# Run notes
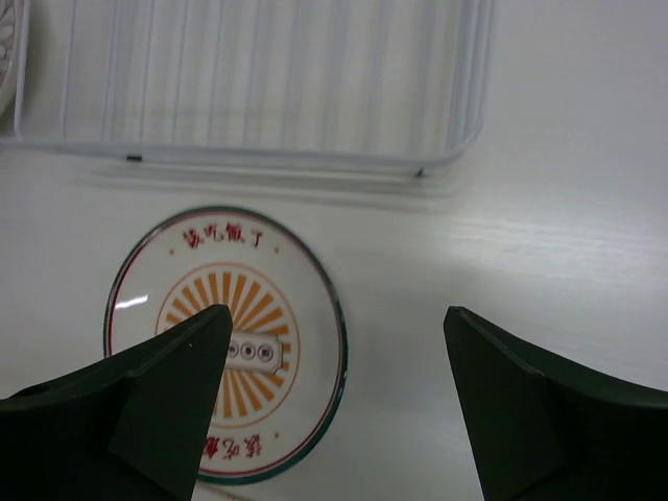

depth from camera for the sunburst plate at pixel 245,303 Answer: The depth is 30.6 cm.
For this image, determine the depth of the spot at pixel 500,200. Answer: 26.0 cm from the camera.
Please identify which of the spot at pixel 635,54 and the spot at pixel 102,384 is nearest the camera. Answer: The spot at pixel 102,384, it seems.
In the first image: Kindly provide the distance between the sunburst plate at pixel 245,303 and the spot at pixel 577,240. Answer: The distance is about 22.7 cm.
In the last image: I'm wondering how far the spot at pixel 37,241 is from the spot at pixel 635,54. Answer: ~47.9 cm
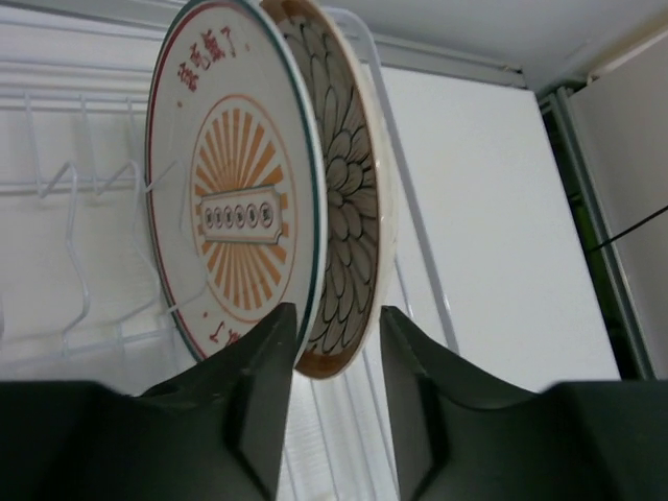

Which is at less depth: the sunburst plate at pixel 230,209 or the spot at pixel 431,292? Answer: Should be the sunburst plate at pixel 230,209.
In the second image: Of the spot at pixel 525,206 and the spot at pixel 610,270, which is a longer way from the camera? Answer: That would be the spot at pixel 610,270.
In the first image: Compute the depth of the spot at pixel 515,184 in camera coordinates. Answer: Roughly 25.8 cm from the viewpoint.
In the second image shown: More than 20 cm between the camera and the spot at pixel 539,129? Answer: yep
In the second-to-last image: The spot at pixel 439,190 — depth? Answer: Its depth is about 27.1 cm.
